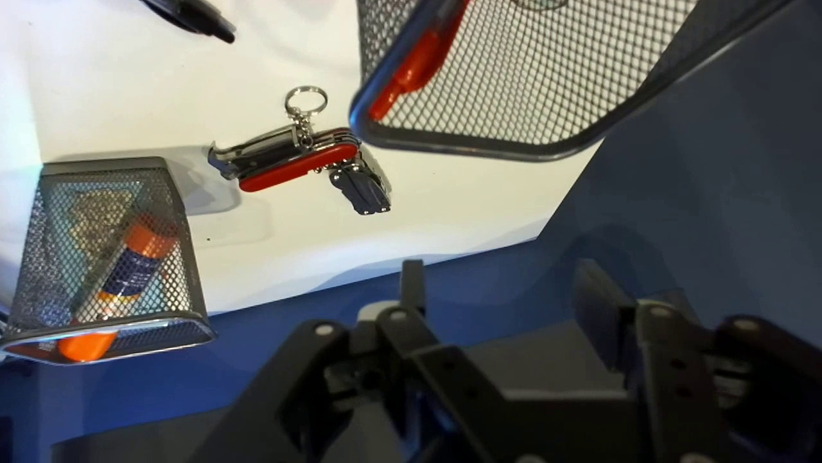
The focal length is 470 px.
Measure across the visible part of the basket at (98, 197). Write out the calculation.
Physical size ≈ 14.0 cm
Edges: (92, 160), (109, 359)
Apparent size = sqrt((109 - 92)^2 + (359 - 160)^2) = 200 px
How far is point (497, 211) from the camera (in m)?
0.548
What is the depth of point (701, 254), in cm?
67.8
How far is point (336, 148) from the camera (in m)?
0.317
